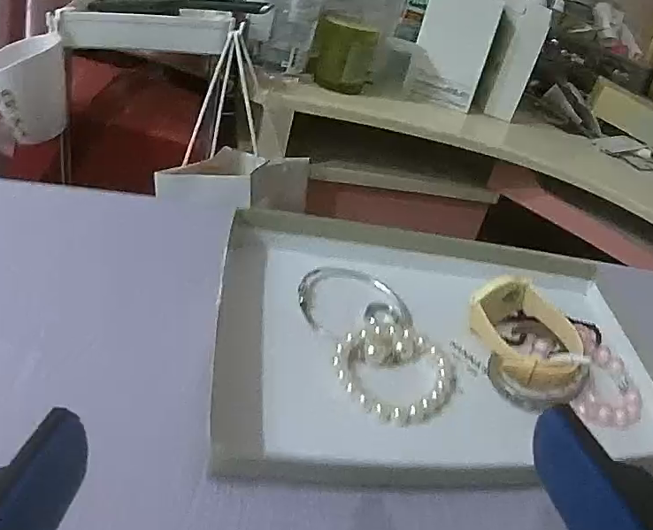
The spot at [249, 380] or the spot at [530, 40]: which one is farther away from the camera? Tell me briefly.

the spot at [530, 40]

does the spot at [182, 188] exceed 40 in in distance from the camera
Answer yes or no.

no

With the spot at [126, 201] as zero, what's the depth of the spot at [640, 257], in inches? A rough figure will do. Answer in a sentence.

That's about 13 in.

